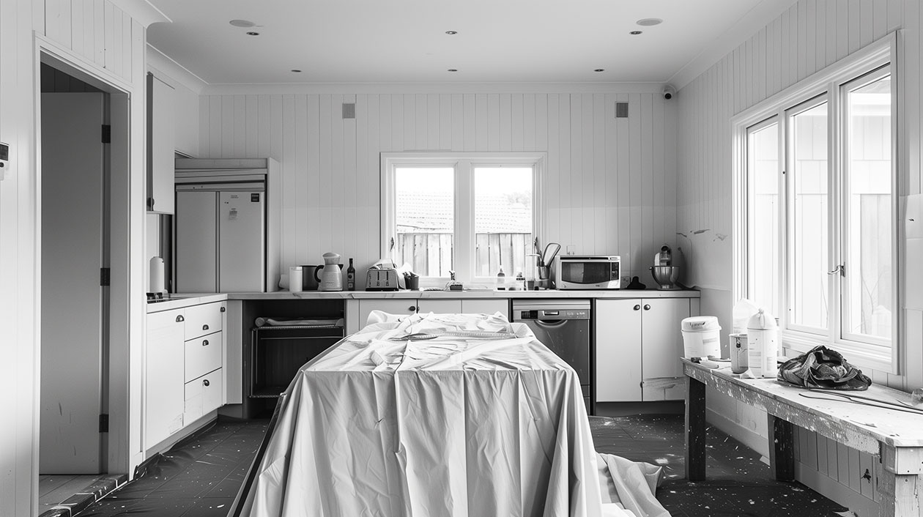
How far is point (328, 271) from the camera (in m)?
5.297
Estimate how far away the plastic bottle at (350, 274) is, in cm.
547.3
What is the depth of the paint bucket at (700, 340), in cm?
352.0
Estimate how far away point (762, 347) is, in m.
2.955
